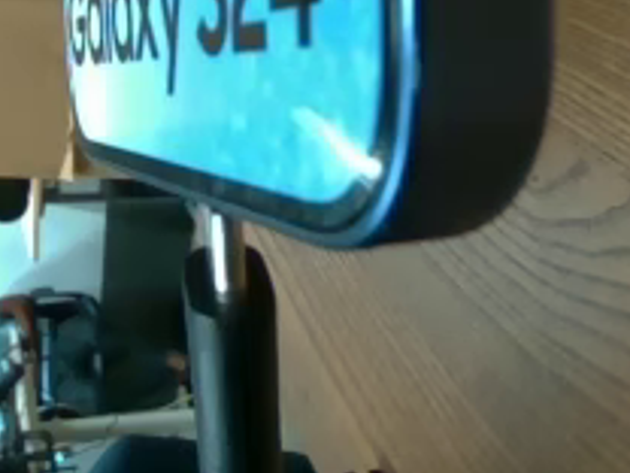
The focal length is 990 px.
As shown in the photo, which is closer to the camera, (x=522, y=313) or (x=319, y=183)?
(x=319, y=183)

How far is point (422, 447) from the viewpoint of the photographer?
17.63 inches

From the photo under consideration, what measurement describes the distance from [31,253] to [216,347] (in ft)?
10.918

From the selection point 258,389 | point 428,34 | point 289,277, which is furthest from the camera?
point 289,277

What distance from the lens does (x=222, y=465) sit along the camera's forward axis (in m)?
0.086

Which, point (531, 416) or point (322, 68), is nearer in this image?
point (322, 68)

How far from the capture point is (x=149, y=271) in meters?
3.434

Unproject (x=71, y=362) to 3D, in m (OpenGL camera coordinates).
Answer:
(-0.812, -0.416, -3.256)

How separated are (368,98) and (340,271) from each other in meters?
0.496

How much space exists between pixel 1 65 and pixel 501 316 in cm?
49.2

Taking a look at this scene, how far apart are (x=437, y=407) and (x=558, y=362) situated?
9.4 centimetres

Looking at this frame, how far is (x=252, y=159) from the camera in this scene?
0.056 meters

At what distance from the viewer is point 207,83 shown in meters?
0.061

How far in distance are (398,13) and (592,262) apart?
0.306 meters

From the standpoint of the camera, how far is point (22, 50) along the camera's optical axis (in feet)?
2.406

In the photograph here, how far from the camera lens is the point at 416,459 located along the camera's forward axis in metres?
0.454

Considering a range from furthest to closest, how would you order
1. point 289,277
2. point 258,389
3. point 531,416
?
point 289,277, point 531,416, point 258,389

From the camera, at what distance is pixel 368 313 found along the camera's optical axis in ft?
1.652

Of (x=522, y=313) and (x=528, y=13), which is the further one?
(x=522, y=313)

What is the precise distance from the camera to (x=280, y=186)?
52 millimetres

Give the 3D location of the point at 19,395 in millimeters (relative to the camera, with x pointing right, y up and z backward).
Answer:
(-705, -378, -2331)

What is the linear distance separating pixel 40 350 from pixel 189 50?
131.48 inches

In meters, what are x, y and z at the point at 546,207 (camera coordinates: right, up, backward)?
(0.082, 0.011, -0.356)
